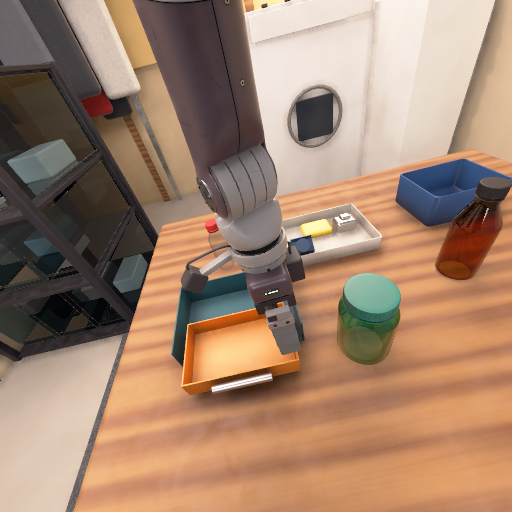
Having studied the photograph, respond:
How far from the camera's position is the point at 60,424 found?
47.03 inches

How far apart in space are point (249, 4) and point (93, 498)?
114.09 inches

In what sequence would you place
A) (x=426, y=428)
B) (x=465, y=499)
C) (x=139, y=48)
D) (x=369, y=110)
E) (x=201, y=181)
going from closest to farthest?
(x=201, y=181) → (x=465, y=499) → (x=426, y=428) → (x=369, y=110) → (x=139, y=48)

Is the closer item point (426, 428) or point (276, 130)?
point (426, 428)

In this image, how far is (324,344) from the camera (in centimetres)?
40.9

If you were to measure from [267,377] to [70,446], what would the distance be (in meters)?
1.354

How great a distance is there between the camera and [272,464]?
0.307 metres

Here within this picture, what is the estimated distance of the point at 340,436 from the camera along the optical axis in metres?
0.314

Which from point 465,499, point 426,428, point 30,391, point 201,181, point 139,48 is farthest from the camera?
point 139,48

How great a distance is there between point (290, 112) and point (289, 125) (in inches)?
3.38

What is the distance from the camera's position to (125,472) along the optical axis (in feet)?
1.086

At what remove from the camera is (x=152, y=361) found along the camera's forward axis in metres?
0.450

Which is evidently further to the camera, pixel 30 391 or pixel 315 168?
pixel 315 168

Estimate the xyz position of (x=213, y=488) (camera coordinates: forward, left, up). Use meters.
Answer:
(0.301, 0.053, -0.291)

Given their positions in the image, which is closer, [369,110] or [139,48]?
[369,110]

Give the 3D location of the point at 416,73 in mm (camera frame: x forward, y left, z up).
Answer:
(1308, -872, 992)

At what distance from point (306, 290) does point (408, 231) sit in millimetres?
297

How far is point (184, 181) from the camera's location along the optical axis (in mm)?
2877

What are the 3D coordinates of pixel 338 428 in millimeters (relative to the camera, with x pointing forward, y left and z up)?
(321, -110, -230)

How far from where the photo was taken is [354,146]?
2.017m

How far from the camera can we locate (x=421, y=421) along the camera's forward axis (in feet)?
1.015

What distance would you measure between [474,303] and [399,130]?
5.021ft

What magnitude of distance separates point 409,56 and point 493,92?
52.6 centimetres
